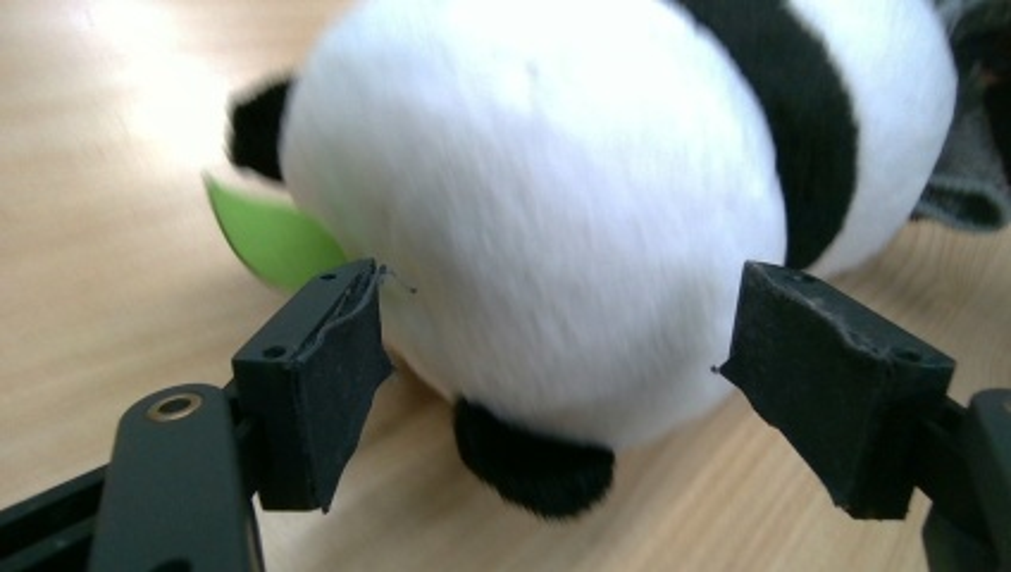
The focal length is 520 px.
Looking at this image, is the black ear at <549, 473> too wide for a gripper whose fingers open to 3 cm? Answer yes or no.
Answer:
No
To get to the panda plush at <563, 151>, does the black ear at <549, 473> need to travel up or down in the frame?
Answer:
up
